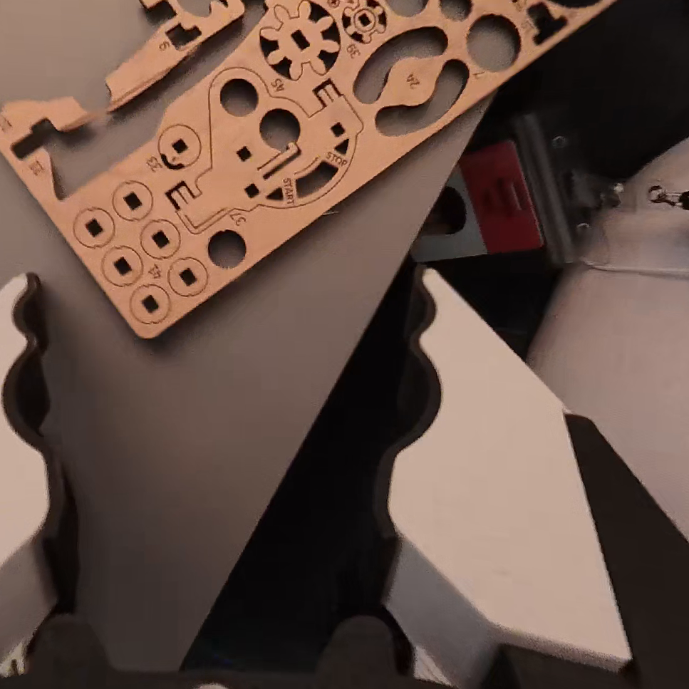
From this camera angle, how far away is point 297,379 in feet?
0.53

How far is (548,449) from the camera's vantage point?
0.296ft

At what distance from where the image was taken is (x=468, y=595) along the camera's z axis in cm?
6.8

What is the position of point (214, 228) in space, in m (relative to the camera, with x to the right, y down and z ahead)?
(-0.037, -0.032, 0.151)

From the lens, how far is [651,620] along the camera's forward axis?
71 millimetres

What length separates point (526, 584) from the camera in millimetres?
71

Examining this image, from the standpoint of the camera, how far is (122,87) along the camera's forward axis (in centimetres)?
13.9

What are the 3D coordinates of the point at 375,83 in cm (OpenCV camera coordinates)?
(0.7, -7.4, 16.5)

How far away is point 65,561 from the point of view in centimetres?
7.1

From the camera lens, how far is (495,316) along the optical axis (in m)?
0.32

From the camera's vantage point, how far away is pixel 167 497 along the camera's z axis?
152 millimetres

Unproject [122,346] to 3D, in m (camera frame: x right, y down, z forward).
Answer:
(-0.061, 0.000, 0.146)
